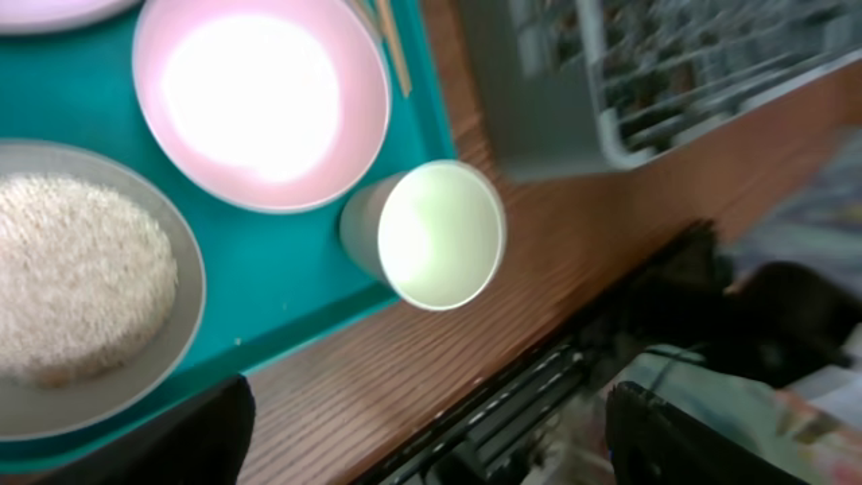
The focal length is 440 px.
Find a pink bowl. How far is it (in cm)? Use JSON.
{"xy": [261, 80], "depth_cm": 24.4}
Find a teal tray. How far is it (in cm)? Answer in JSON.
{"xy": [288, 290], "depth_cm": 27.3}
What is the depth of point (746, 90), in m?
0.391
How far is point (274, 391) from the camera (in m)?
0.277
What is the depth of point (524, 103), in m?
0.301
